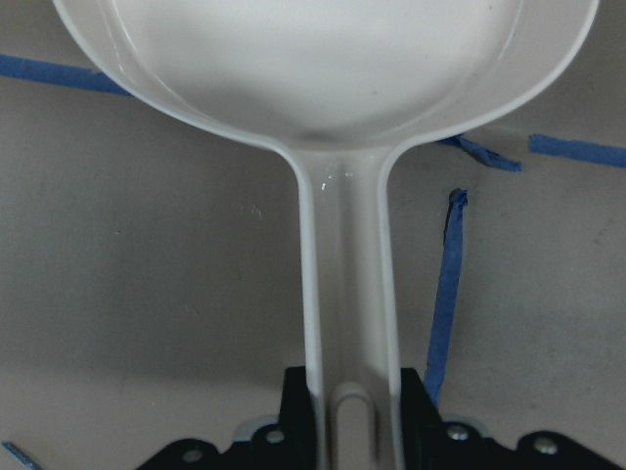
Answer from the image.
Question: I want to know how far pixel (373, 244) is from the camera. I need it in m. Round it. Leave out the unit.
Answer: 0.15

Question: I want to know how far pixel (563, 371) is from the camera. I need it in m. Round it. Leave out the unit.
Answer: 0.23

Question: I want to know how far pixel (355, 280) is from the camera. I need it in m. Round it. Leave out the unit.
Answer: 0.15

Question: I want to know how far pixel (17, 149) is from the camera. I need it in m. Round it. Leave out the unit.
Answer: 0.21

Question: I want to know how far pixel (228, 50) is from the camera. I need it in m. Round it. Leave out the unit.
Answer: 0.21

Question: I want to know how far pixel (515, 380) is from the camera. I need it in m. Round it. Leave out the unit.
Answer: 0.23

